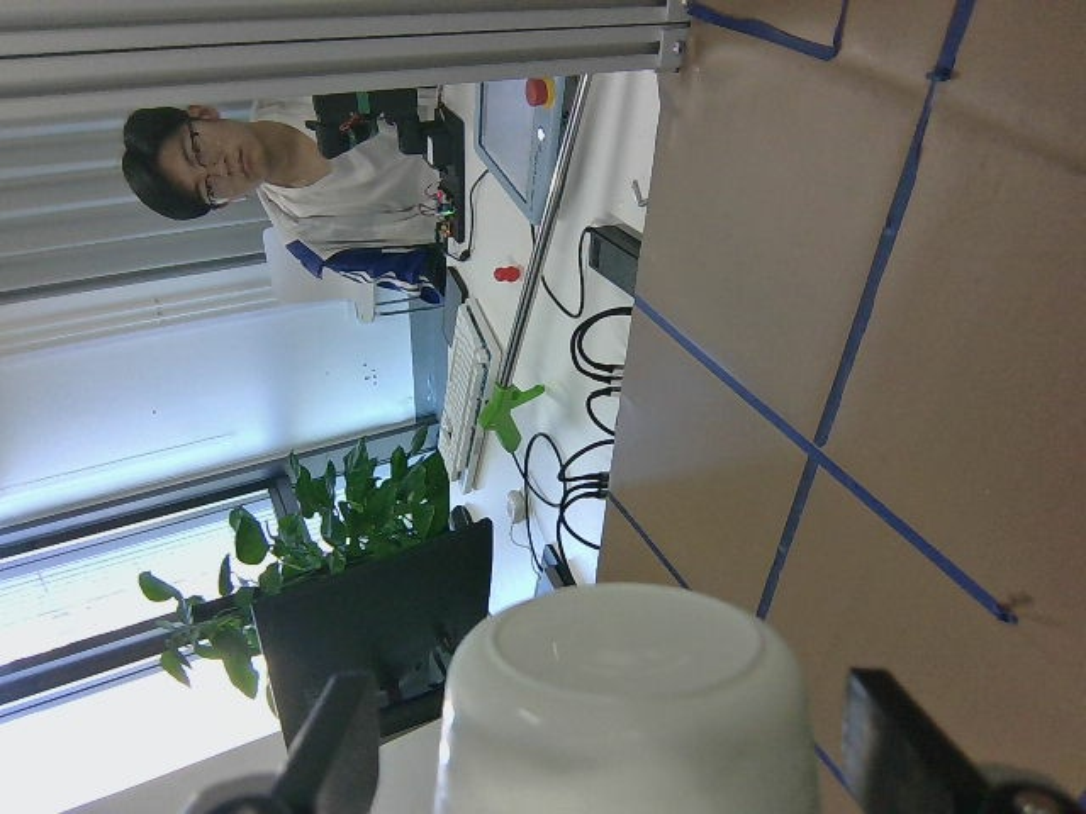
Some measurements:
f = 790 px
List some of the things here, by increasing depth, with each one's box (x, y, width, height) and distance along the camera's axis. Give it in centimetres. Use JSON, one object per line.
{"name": "black power adapter", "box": [587, 224, 54, 73], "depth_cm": 82.0}
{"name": "red emergency stop button", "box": [524, 78, 31, 29], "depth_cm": 84.3}
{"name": "black monitor", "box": [253, 519, 239, 225], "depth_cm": 107.2}
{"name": "white keyboard", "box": [438, 300, 63, 192], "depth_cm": 127.8}

